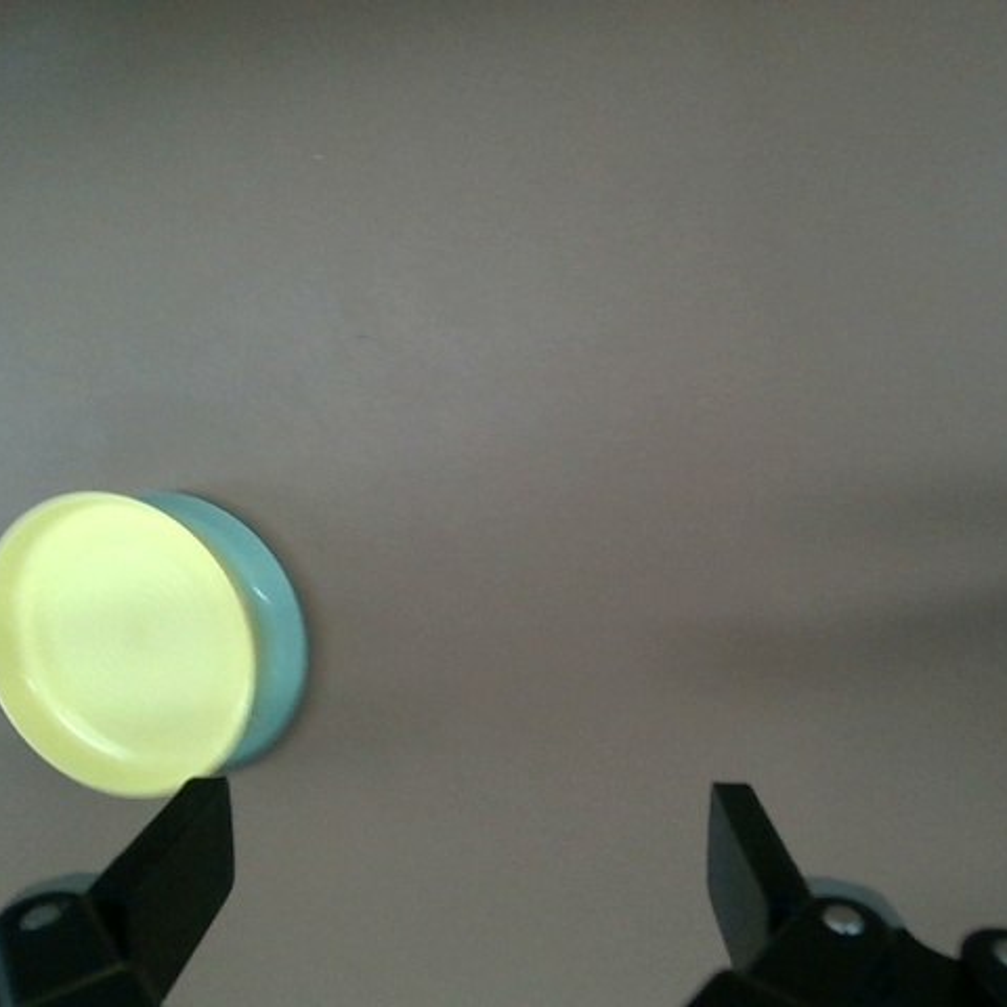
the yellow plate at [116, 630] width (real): 19.0 cm
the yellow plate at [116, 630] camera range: 48.4 cm
